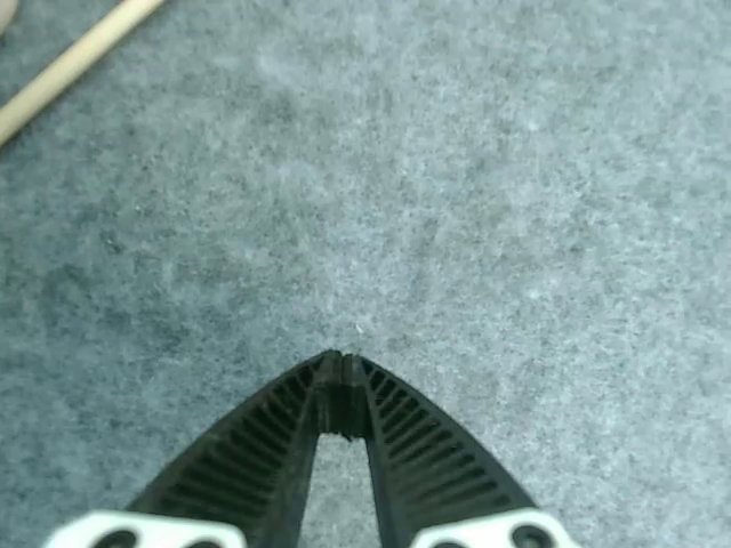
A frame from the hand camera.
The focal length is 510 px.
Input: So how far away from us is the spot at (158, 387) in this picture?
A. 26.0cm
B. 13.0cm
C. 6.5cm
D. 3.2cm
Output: B. 13.0cm
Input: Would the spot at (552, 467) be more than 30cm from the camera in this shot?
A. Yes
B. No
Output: B. No
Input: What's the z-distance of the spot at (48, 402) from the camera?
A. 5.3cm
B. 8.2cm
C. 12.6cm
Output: C. 12.6cm
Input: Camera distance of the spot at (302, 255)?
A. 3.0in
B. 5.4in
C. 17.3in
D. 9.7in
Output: B. 5.4in
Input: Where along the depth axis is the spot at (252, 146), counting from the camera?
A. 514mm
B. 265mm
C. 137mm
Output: C. 137mm
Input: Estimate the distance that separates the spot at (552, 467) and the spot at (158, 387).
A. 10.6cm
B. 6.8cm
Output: A. 10.6cm
